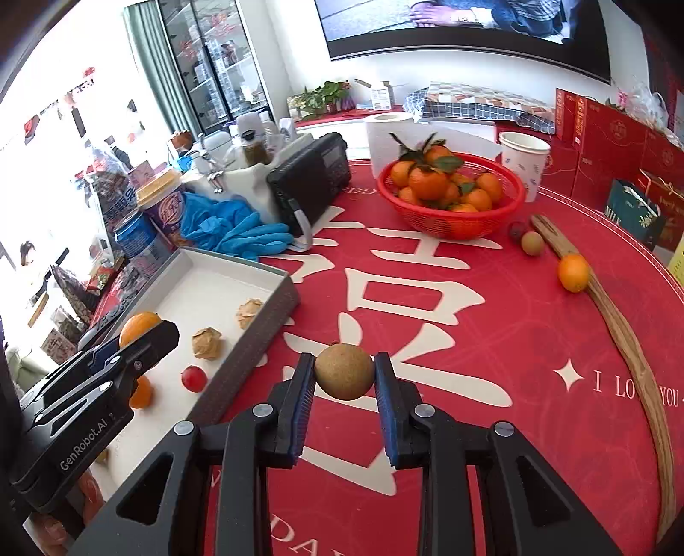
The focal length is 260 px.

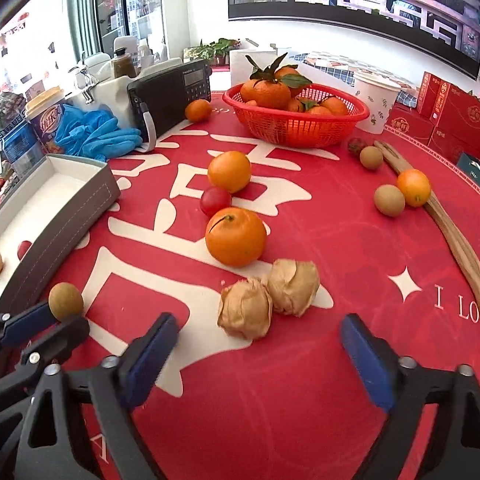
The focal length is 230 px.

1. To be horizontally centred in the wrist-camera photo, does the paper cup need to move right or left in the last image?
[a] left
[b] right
a
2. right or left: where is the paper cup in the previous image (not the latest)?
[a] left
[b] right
b
